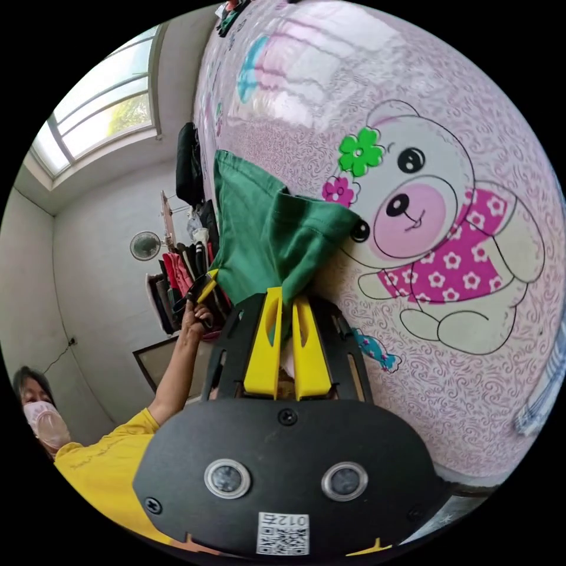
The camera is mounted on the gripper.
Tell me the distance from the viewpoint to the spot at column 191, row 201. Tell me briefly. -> About 1146 mm.
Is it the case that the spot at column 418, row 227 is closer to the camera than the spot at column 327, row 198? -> Yes.
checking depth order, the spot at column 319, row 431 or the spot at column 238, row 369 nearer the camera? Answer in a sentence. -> The spot at column 319, row 431 sits closer.
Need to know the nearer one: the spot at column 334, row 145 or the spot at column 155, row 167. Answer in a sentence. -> That would be the spot at column 334, row 145.
